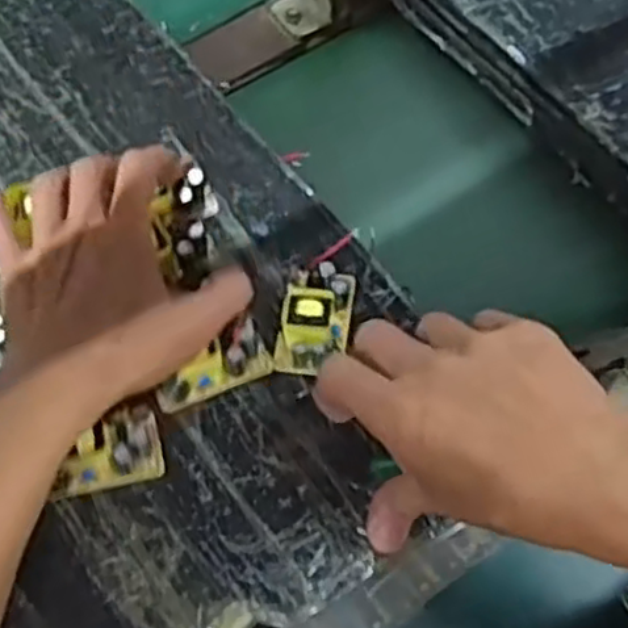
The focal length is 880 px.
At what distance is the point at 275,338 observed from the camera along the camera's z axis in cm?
48.7

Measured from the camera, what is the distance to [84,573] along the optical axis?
0.417 meters

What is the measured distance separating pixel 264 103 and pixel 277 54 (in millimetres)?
38

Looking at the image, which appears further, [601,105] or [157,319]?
[601,105]

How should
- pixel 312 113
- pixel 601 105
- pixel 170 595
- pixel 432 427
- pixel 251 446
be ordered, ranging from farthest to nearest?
pixel 312 113
pixel 601 105
pixel 251 446
pixel 170 595
pixel 432 427

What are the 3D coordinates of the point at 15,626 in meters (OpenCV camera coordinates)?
(-0.144, 0.149, 0.399)

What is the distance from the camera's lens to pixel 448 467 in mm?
360

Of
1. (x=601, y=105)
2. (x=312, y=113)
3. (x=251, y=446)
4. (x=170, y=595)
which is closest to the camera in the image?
(x=170, y=595)

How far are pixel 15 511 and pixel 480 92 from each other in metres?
0.432

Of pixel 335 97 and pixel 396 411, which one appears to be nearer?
pixel 396 411

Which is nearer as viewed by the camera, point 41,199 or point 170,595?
point 170,595

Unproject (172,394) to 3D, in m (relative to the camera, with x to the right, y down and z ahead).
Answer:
(-0.076, 0.044, 0.465)

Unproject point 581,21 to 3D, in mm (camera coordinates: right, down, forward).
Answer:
(168, -181, 610)

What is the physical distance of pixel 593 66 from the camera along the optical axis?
23.27 inches

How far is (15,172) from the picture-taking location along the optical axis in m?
0.546

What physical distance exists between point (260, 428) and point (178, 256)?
0.111 m

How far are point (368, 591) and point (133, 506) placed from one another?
13.0 centimetres

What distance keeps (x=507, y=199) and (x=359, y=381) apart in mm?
259

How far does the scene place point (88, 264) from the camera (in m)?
0.439

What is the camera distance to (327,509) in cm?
43.9

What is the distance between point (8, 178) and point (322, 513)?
283mm

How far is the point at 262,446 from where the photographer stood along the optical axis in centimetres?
45.7

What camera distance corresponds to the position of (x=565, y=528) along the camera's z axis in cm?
33.6
